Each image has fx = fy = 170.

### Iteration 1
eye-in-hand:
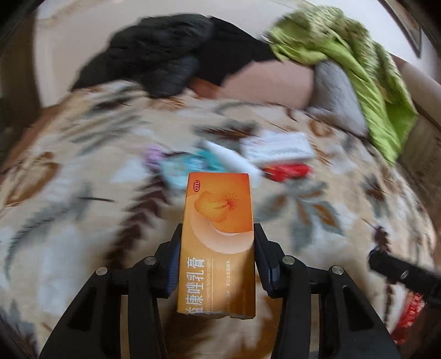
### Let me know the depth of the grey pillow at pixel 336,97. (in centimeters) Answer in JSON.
{"value_cm": 43}

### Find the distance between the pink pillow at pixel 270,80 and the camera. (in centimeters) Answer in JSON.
{"value_cm": 49}


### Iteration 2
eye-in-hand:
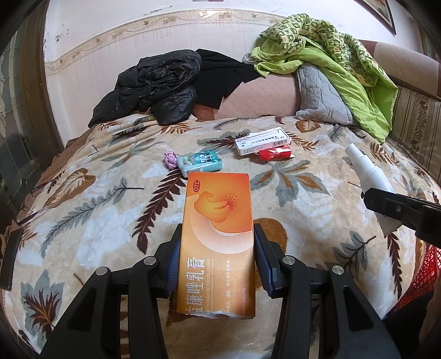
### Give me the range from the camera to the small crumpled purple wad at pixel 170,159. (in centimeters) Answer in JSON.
{"value_cm": 30}

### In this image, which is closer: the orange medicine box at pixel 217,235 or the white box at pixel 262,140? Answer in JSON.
{"value": "orange medicine box"}


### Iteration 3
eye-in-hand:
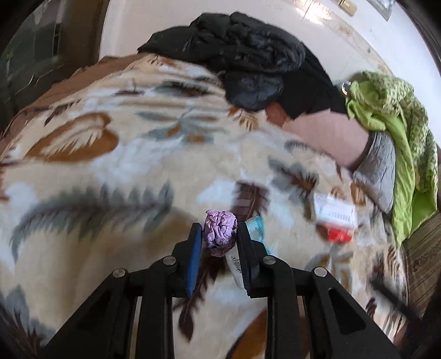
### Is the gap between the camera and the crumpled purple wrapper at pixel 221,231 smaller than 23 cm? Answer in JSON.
{"value": true}

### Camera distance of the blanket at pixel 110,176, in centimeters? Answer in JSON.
{"value_cm": 17}

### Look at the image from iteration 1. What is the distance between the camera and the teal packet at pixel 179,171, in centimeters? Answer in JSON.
{"value_cm": 20}

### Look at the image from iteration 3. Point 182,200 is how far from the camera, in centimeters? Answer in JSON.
{"value_cm": 18}


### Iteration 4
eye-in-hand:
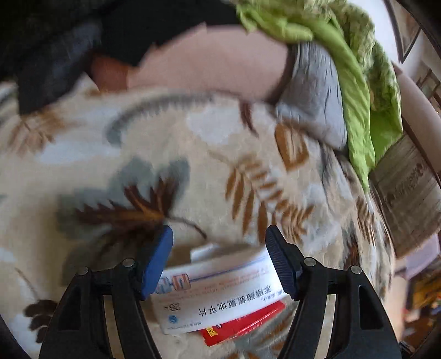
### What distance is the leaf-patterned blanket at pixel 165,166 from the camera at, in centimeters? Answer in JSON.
{"value_cm": 18}

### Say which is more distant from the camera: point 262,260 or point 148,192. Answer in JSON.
{"value": "point 148,192"}

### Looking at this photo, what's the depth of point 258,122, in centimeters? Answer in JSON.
{"value_cm": 31}

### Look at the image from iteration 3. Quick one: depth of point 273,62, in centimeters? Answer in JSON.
{"value_cm": 37}


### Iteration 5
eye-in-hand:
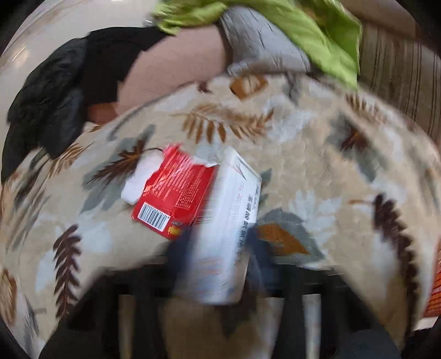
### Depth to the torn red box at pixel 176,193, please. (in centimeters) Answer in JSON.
{"value_cm": 14}


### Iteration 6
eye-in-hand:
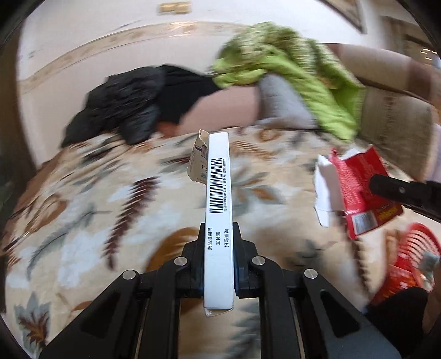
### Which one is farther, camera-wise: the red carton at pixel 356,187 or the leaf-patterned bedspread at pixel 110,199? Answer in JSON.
{"value": "leaf-patterned bedspread"}

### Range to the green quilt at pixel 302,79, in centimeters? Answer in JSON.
{"value_cm": 58}

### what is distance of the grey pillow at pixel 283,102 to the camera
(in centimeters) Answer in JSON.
{"value_cm": 59}

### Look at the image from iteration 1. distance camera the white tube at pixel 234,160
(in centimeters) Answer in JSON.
{"value_cm": 23}

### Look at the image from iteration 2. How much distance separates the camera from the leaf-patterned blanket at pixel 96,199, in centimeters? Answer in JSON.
{"value_cm": 25}

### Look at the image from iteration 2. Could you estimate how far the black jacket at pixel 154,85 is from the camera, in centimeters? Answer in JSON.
{"value_cm": 51}

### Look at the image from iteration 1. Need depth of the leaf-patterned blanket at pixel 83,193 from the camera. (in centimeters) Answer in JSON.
{"value_cm": 16}

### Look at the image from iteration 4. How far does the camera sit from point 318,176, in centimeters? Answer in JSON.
{"value_cm": 29}

